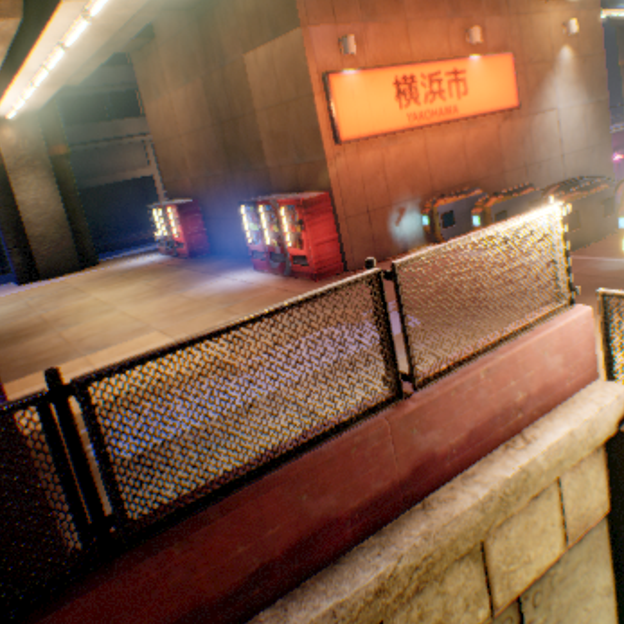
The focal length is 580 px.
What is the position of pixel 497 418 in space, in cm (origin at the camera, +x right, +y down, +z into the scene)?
(183, 102, 561)

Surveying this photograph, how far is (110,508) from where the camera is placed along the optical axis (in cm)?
637

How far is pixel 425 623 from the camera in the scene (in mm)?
5117

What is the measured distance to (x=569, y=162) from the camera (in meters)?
18.3

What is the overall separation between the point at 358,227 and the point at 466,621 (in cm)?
1006

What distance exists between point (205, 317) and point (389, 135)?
6.44 metres

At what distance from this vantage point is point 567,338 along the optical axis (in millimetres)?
6069

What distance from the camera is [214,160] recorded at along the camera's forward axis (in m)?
18.7

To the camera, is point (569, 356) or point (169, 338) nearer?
point (569, 356)

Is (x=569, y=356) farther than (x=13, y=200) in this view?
No

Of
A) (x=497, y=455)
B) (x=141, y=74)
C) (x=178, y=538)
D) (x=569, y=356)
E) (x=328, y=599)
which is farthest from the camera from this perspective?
(x=141, y=74)

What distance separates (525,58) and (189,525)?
17174 mm

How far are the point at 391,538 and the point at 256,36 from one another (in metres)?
13.1

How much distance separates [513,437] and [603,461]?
1.44m

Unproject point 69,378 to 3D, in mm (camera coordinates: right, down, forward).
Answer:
(-4297, 1132, 10817)

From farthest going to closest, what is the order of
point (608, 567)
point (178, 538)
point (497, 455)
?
point (608, 567), point (497, 455), point (178, 538)

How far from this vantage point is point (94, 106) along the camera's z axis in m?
33.9

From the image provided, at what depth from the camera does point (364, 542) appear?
4856mm

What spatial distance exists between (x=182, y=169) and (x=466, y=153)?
10.8 meters

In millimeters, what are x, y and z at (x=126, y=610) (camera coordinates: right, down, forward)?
(-1142, 1852, 3899)

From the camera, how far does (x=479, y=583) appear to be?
545cm

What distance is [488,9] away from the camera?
15.5 m

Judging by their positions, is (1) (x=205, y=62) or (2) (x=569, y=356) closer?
(2) (x=569, y=356)
